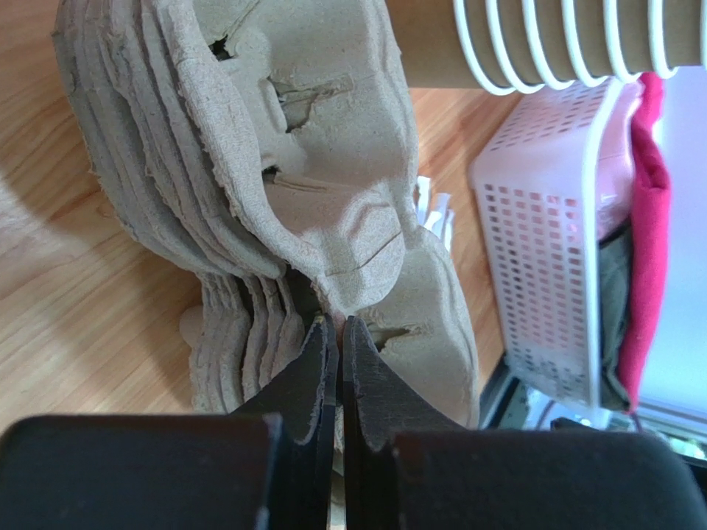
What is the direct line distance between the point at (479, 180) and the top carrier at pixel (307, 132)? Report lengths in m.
0.242 m
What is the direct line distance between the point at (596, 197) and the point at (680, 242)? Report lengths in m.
0.317 m
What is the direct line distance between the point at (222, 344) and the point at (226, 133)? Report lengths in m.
0.078 m
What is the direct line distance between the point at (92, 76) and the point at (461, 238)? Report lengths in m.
0.337 m
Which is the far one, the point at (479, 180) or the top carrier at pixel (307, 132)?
the point at (479, 180)
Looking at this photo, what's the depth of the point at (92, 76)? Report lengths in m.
0.115 m
